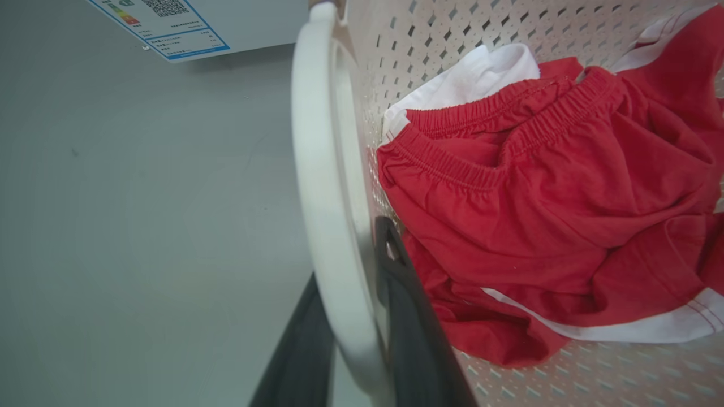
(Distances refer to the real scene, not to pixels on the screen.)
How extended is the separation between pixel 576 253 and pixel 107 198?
0.373 m

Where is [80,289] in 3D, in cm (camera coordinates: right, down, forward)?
(-25.5, 6.5, 23.9)

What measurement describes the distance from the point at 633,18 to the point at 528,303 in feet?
0.618

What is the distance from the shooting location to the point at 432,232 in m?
0.155

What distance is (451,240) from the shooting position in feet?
0.509

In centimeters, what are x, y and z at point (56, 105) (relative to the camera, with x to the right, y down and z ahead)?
(-30.5, -11.2, 25.9)

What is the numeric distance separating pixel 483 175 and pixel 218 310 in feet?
0.764

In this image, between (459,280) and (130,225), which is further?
(130,225)

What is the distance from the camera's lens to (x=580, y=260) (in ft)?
0.528

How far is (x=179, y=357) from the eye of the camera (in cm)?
23.3

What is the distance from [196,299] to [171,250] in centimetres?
5.0

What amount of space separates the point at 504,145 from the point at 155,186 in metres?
0.286

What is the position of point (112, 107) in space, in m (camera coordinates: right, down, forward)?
(-0.241, -0.107, 0.257)

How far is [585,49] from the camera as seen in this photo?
17.7cm

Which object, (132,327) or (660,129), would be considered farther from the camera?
(132,327)

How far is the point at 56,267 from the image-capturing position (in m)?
0.241

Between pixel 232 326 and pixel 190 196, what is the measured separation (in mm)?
121

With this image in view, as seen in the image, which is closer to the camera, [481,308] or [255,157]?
[481,308]

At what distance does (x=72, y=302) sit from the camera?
0.781 ft

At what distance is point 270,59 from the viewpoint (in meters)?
0.256

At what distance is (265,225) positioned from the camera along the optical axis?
9.62 inches
